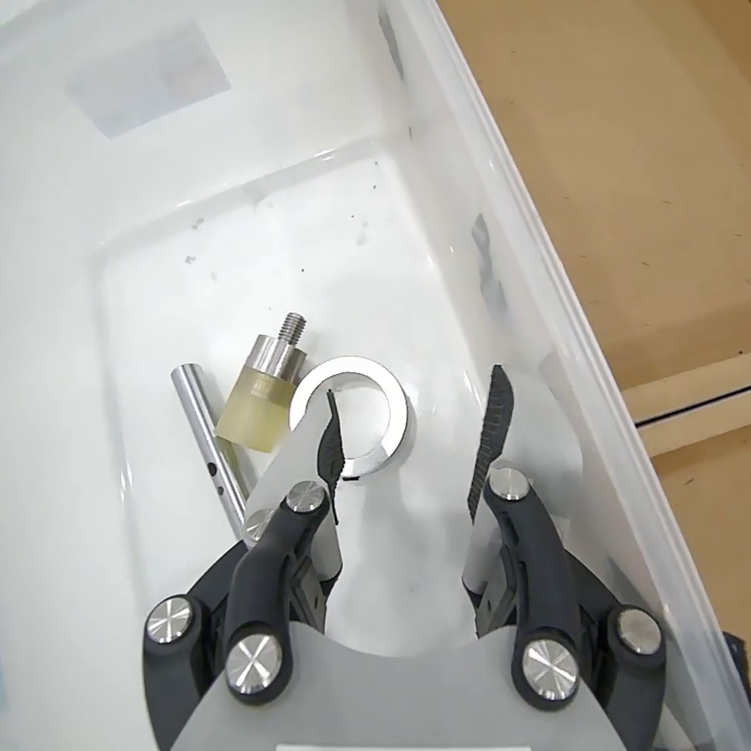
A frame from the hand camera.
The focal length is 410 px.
I need the length of the threaded stud. I need it in inches. Digits only.
=> 2.4
Jaw opening for the threaded stud (inches)? Digits only.
=> 0.9
Now find how far the slim rod @ column 199, row 422 is from the threaded stud @ column 261, row 386. I need it in inches. Digits only.
=> 1.6
